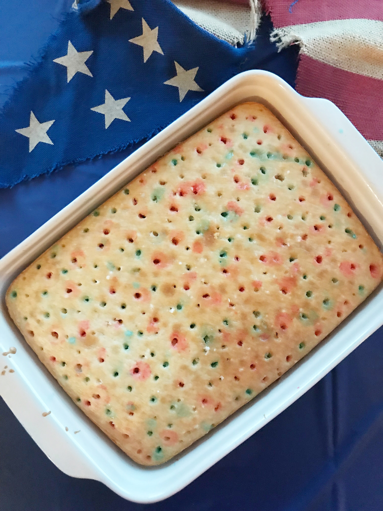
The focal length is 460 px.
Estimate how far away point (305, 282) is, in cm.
41.8
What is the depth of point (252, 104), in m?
0.436
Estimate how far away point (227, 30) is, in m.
0.496
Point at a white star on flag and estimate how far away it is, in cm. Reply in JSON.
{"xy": [148, 41], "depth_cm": 49.2}
